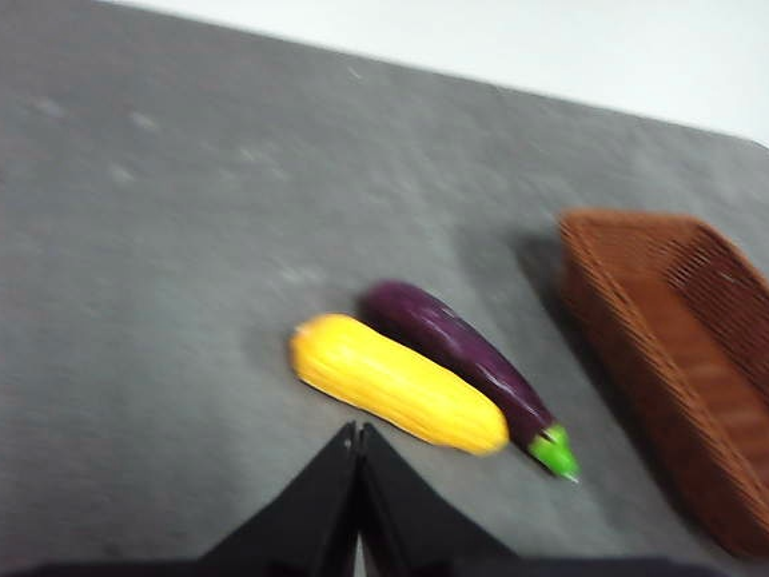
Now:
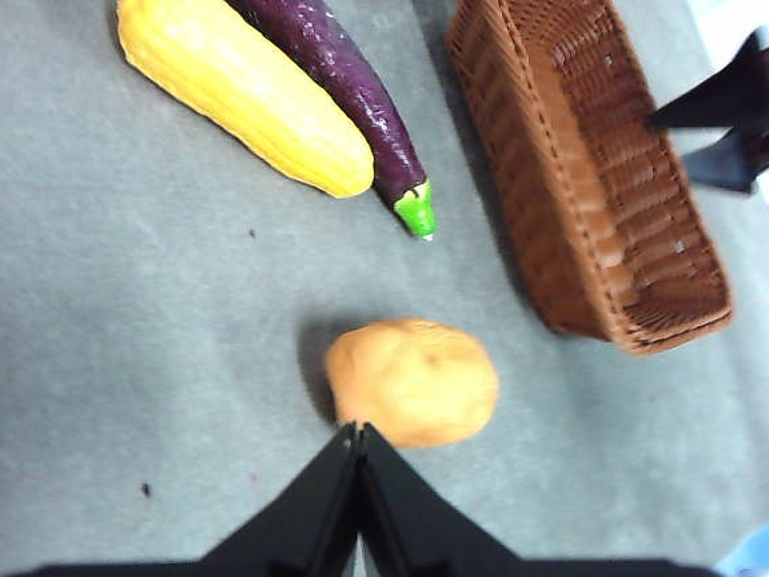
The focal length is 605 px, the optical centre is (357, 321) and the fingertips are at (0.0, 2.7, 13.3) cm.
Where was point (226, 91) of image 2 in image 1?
[373, 389]
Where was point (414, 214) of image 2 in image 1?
[552, 456]
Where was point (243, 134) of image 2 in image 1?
[391, 417]
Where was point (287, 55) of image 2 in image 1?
[419, 348]
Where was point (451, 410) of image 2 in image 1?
out of view
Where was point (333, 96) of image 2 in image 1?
[460, 372]
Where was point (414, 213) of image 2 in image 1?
[551, 455]
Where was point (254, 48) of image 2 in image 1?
[391, 355]
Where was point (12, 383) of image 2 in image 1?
out of view
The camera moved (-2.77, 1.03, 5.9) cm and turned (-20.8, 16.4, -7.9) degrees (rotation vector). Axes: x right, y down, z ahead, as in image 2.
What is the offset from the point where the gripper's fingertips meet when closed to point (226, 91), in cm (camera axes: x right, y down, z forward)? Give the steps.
Same point in image 1: (373, 389)
Lens distortion: small
Without the rotation = (373, 389) rotated by (20.8, -16.4, 7.9) degrees = (199, 152)
Shift in y = 152 − 91 = 61 px
Pixels from centre = 152 − 321 = -169 px
Depth = (focal length × move down − pixels from centre × move ahead) / shift = (605 × 1.03 − (-169) × 5.9) / 61 = (623.15 − (-997.1)) / 61 = 1620.25 / 61 = 26.6 cm
Right of the camera = (x − centre x) × depth / focal length = (226 − 357) × 26.6 / 605 = -5.8 cm
Down from the camera = (y − centre y) × depth / focal length = (91 − 321) × 26.6 / 605 = -10.1 cm
From the fingertips = (right, down, depth) − fingertips = (-5.8, -10.1, 26.6) − (0.0, 2.7, 13.3) = (-5.8, -12.8, 13.3) cm
Between the fingers? no
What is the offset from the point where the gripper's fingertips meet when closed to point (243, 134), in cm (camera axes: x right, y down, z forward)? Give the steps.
Same point in image 1: (391, 417)
Lens distortion: small
Without the rotation = (391, 417) rotated by (20.8, -16.4, 7.9) degrees = (215, 185)
Shift in y = 185 − 134 = 51 px
Pixels from centre = 185 − 321 = -136 px
Depth = (focal length × move down − pixels from centre × move ahead) / shift = (605 × 1.03 − (-136) × 5.9) / 51 = (623.15 − (-802.4)) / 51 = 1425.55 / 51 = 28.0 cm
Right of the camera = (x − centre x) × depth / focal length = (243 − 357) × 28.0 / 605 = -5.3 cm
Down from the camera = (y − centre y) × depth / focal length = (134 − 321) × 28.0 / 605 = -8.7 cm
From the fingertips = (right, down, depth) − fingertips = (-5.3, -8.7, 28.0) − (0.0, 2.7, 13.3) = (-5.3, -11.4, 14.7) cm
Between the fingers? no
